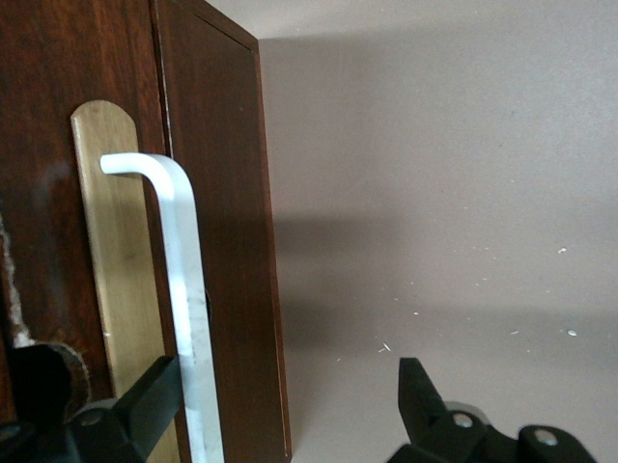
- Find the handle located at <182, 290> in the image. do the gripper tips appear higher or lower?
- Lower
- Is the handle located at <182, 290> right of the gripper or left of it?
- Left
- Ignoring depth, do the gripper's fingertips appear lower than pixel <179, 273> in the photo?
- Yes
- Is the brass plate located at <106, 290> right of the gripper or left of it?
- Left
